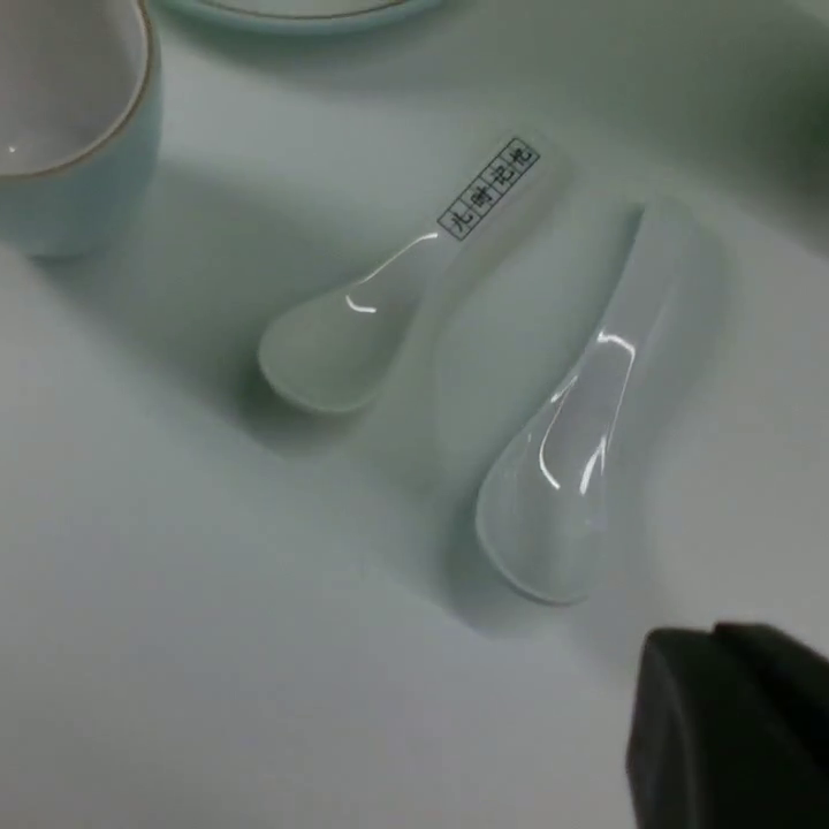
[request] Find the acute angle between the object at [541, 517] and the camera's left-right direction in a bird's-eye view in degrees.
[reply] 68°
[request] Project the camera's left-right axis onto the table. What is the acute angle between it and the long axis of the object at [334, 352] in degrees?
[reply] 48°
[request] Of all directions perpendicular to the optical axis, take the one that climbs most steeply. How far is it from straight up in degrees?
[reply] 72°
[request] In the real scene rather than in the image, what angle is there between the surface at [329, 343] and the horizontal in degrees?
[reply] 9°
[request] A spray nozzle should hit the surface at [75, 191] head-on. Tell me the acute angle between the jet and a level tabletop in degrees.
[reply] 4°
